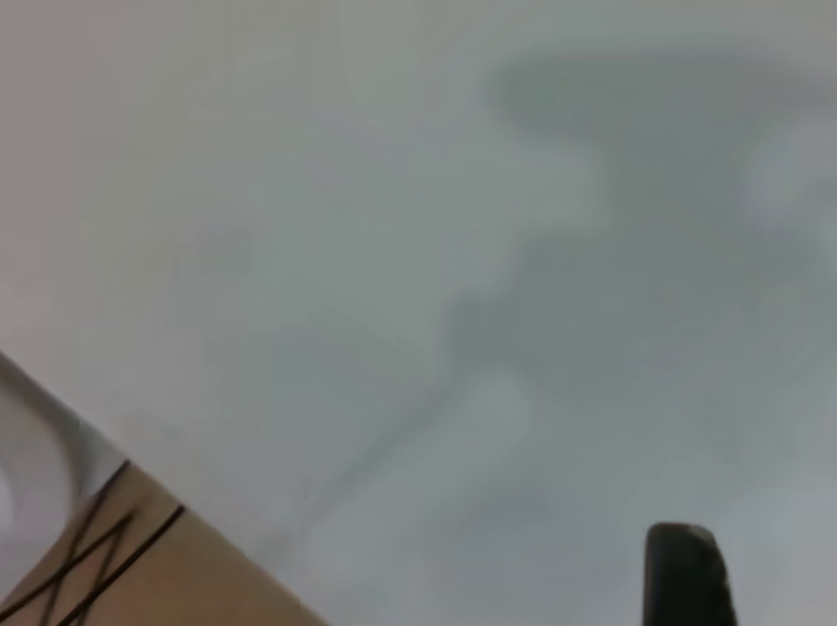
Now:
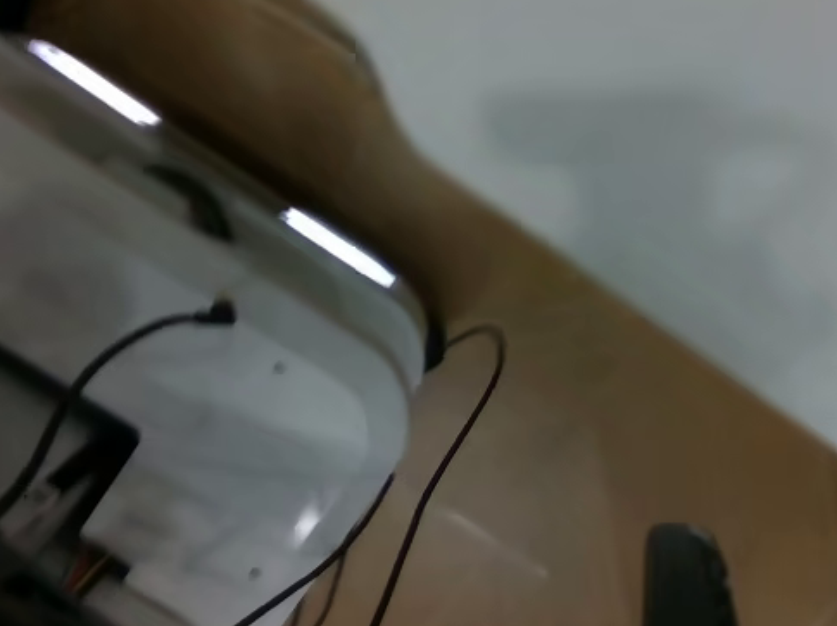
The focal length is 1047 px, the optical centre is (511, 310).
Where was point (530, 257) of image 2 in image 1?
[36, 404]
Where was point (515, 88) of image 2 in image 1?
[22, 207]
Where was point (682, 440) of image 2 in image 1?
out of view
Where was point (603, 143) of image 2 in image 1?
[130, 286]
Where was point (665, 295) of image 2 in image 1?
[199, 467]
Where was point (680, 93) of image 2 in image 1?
[229, 242]
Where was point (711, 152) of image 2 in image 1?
[263, 314]
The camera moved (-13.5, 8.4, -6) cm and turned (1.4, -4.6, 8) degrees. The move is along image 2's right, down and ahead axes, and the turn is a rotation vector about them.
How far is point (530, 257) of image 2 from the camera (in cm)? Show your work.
Match in image 1: (36, 404)
Lens distortion: small
Corrected for the turn = (36, 404) rotated by (-1.4, 4.6, -8) degrees = (151, 484)
Parallax in x = 151 - 530 = -379 px
Pixels from centre = 151 - 511 = -360 px
Depth = (focal length * move right - pixels from centre * move ahead) / parallax = (1047 * (-13.5) - (-360) * (-6)) / (-379) = (-14134.5 - 2160) / (-379) = -16294.5 / (-379) = 43.0 cm
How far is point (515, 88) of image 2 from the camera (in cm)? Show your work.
Match in image 1: (22, 207)
Lens distortion: small
Corrected for the turn = (22, 207) rotated by (-1.4, 4.6, -8) degrees = (114, 297)
Parallax in x = 114 - 515 = -401 px
Pixels from centre = 114 - 511 = -397 px
Depth = (focal length * move right - pixels from centre * move ahead) / parallax = (1047 * (-13.5) - (-397) * (-6)) / (-401) = (-14134.5 - 2382) / (-401) = -16516.5 / (-401) = 41.2 cm
